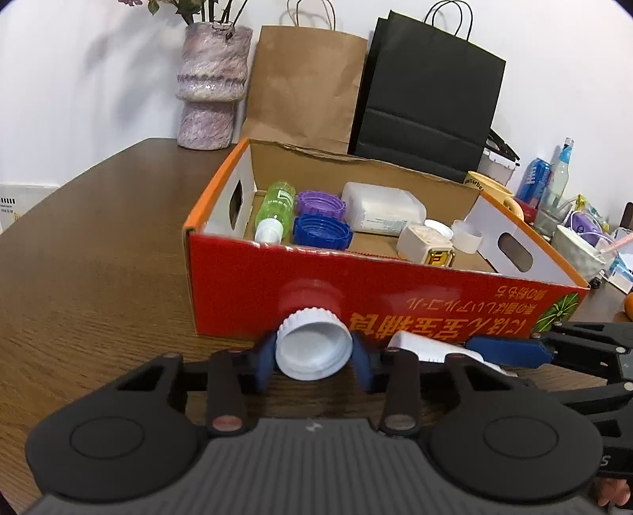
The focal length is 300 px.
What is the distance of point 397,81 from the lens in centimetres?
42.7

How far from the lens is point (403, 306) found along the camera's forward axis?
0.521ft

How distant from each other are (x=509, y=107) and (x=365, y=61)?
378 mm

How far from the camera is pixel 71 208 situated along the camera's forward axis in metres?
0.245

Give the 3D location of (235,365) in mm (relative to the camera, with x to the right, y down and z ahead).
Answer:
(-28, 36, 98)

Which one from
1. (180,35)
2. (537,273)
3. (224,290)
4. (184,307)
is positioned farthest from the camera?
(180,35)

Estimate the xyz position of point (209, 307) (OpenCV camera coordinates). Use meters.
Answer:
(-0.056, 0.023, 0.148)

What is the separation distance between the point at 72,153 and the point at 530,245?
0.975 m

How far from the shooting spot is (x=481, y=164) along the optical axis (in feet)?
1.677

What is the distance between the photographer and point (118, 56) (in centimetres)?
43.2

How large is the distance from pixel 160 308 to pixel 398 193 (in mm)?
276

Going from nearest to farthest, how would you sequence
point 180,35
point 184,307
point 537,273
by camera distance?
1. point 184,307
2. point 537,273
3. point 180,35

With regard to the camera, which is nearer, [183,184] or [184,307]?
[184,307]

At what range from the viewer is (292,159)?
326 mm

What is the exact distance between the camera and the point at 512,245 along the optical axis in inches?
11.74

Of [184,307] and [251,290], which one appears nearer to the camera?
[251,290]

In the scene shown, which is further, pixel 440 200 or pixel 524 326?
pixel 440 200

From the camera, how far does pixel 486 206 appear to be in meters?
0.353

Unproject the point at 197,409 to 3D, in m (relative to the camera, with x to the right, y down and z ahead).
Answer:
(-0.057, 0.070, 0.124)

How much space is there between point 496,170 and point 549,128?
11.64 inches

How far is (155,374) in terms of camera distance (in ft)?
0.273

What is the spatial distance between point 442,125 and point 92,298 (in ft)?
1.856

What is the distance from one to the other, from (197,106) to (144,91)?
0.213 m
